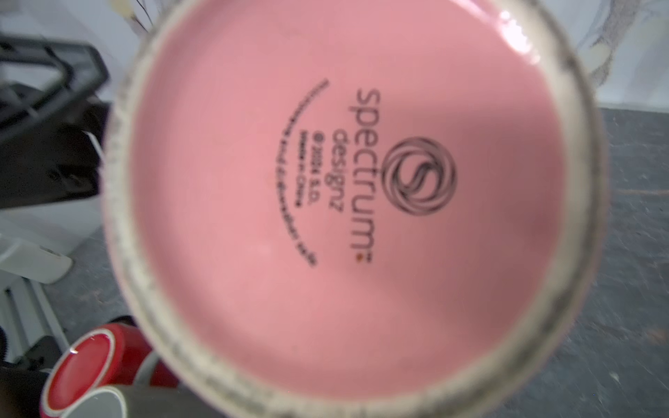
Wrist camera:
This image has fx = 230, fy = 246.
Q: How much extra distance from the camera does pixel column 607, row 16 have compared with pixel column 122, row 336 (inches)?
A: About 4.3 inches
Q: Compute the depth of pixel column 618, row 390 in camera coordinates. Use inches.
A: About 8.1 inches
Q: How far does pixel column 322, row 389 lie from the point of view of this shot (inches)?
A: About 2.4 inches
